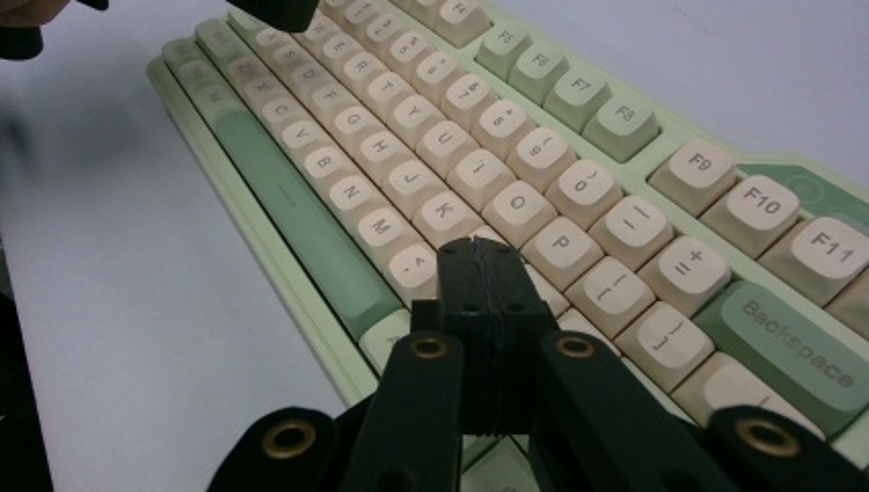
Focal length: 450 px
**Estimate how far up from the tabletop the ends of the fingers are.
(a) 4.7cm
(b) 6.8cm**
a

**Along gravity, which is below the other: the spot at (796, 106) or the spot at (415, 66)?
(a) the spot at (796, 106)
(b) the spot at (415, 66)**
a

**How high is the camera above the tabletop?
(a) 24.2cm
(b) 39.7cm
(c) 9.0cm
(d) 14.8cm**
d

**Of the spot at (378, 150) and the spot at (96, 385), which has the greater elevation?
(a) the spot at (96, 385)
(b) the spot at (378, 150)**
b

